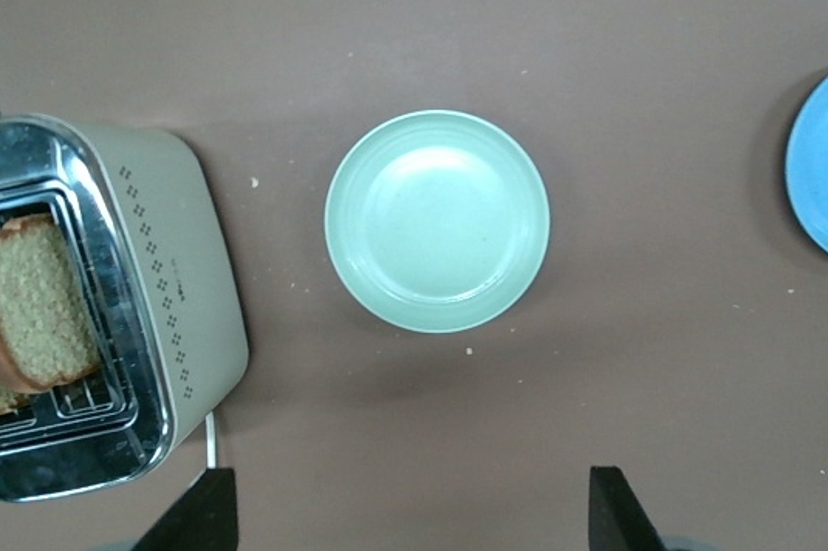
- If the toaster were moved to the opposite side of the gripper, would it then be to the right of the gripper from the camera's view?
- Yes.
- If you stood in front of the camera, facing it, which way, right or left, would you turn your head to look straight at the toaster?
- Right.
